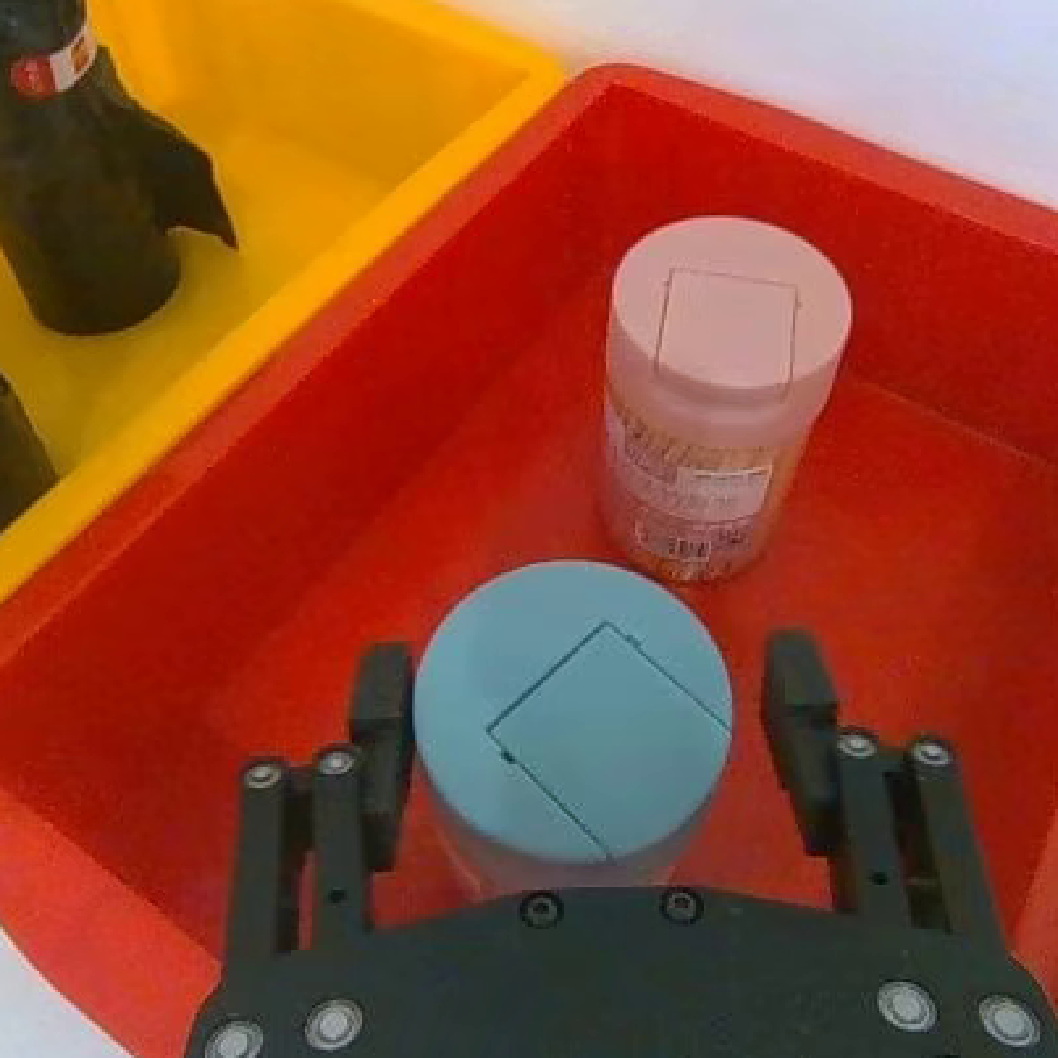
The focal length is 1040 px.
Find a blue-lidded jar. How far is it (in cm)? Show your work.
Pixel: (568, 736)
Edges: (547, 868), (598, 562)
Size in the image = sqrt((598 - 547)**2 + (868 - 562)**2) = 310 px
True size ~ 4.9 cm
Depth = focal length * true size / size in the image = 1040 * 4.9 / 310 = 16.4 cm
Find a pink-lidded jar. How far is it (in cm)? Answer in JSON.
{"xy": [731, 384], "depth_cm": 20.1}
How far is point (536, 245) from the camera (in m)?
0.286
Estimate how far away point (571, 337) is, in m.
0.315
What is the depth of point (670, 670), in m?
0.166
